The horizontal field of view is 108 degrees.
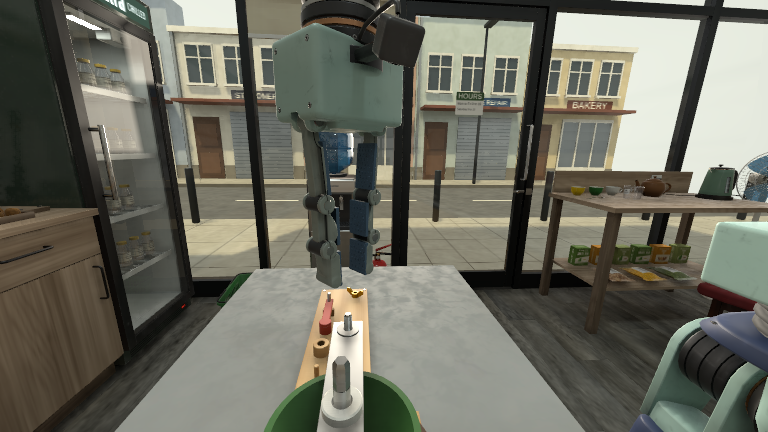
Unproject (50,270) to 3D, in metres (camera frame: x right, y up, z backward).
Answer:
(-1.317, -0.215, -1.115)

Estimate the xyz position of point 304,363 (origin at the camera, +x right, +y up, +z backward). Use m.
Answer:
(-0.134, -0.249, -0.477)

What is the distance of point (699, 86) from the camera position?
85.22 inches

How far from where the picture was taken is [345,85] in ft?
0.675

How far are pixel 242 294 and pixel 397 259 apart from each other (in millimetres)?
1656

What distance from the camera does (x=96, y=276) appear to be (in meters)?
1.308

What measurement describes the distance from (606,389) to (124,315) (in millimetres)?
2481

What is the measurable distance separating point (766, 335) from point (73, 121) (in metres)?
2.081

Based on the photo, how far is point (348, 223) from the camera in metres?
1.880

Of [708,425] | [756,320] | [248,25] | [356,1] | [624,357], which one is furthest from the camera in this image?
[248,25]

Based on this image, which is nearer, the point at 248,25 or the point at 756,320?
the point at 756,320

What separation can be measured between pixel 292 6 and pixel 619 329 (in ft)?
9.966

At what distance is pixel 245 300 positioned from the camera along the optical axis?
686 millimetres

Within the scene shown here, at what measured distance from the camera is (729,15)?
2062mm

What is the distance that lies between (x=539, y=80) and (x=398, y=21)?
7.843ft

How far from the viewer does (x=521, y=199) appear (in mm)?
2282

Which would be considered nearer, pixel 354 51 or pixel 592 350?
pixel 354 51

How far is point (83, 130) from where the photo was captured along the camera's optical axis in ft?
4.068

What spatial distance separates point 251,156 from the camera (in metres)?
2.022

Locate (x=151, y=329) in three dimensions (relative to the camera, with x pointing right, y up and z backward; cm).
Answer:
(-134.7, -65.8, -163.6)

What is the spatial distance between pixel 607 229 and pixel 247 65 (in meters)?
2.523

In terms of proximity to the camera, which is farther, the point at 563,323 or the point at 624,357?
the point at 563,323

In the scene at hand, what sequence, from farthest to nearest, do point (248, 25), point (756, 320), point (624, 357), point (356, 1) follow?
point (248, 25)
point (624, 357)
point (756, 320)
point (356, 1)
